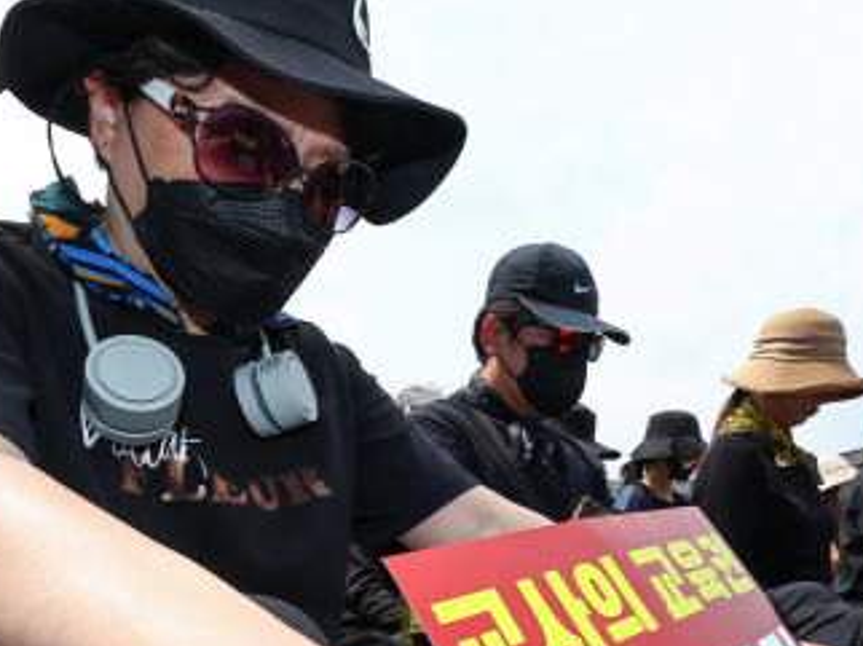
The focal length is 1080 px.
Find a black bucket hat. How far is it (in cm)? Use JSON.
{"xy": [245, 17], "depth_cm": 72.8}
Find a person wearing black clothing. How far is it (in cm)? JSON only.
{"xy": [794, 497], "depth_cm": 203.7}
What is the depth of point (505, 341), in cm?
170.6
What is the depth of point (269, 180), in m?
0.76
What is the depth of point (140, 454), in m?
0.68
